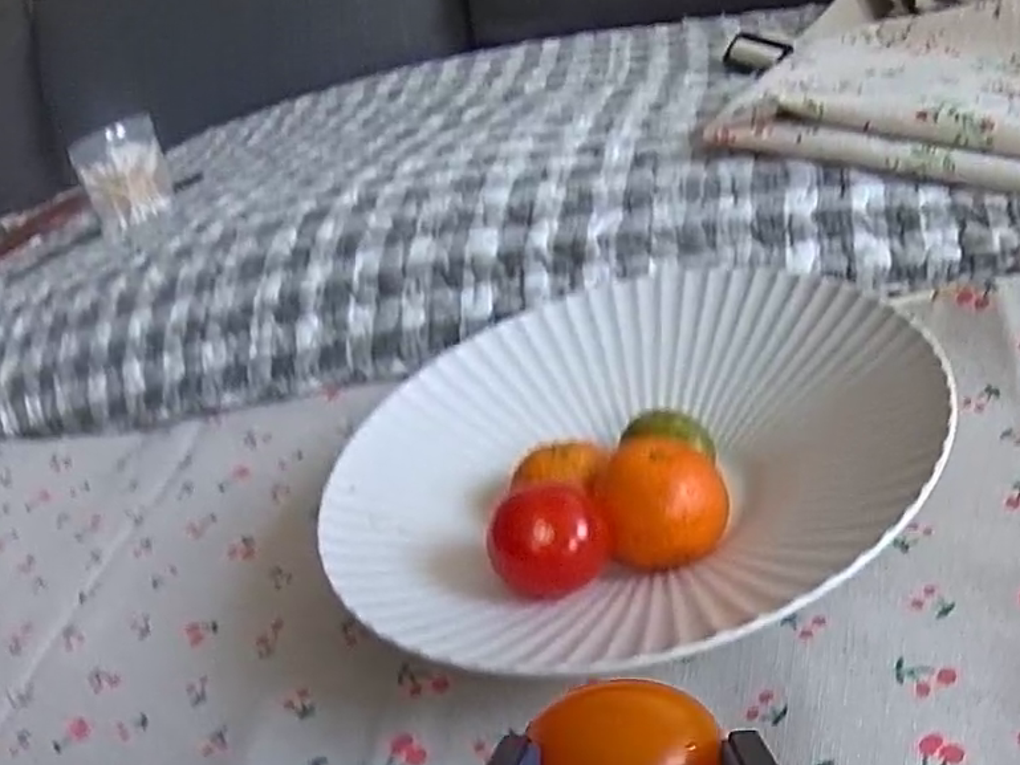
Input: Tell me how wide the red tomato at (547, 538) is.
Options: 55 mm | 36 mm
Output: 36 mm
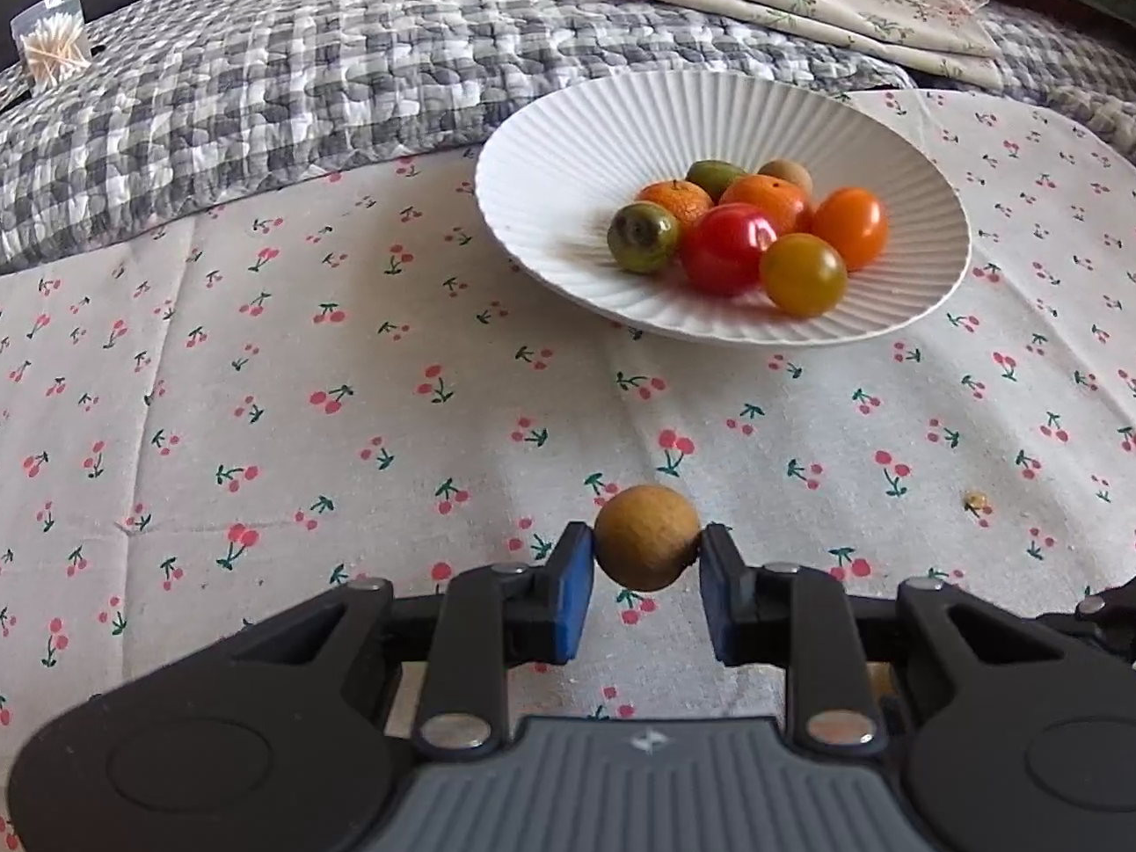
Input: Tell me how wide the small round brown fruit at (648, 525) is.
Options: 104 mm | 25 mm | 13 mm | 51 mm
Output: 25 mm
